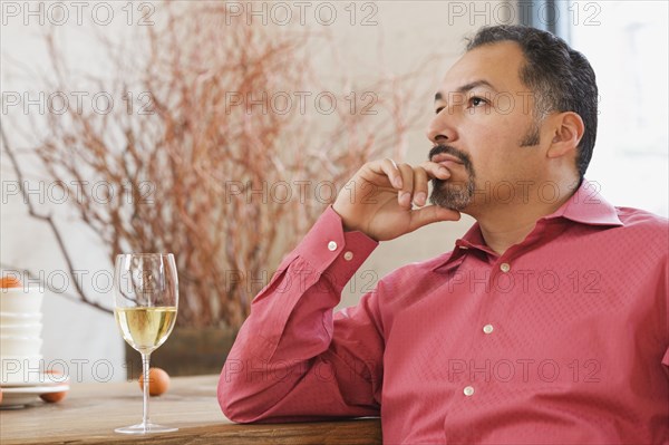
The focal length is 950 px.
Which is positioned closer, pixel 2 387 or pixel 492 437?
pixel 492 437

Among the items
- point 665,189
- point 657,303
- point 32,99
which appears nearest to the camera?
point 657,303

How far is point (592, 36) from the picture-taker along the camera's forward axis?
277 cm

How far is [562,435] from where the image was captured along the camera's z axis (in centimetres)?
131

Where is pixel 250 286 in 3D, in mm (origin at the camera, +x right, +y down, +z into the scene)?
(-242, 183, 2736)

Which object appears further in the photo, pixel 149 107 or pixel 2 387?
pixel 149 107

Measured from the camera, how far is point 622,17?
268 centimetres

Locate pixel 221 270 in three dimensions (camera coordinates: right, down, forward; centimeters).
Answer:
(-33, 14, 274)

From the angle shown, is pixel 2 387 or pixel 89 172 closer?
pixel 2 387

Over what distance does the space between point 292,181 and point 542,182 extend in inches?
61.2

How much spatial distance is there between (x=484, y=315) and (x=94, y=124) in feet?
6.88

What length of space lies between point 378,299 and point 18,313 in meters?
0.68

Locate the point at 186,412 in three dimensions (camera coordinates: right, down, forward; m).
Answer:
(-0.25, 0.32, 1.60)

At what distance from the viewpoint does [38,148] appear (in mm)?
2779

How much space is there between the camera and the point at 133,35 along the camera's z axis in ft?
10.3

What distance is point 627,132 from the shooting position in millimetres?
2662

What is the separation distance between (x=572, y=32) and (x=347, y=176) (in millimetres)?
799

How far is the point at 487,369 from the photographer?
1420 mm

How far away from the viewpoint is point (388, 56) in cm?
326

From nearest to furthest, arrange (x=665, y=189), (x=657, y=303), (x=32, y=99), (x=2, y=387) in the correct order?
(x=657, y=303) < (x=2, y=387) < (x=665, y=189) < (x=32, y=99)

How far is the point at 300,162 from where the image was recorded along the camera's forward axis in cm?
293

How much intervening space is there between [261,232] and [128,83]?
0.82 metres

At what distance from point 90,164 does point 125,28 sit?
982 millimetres
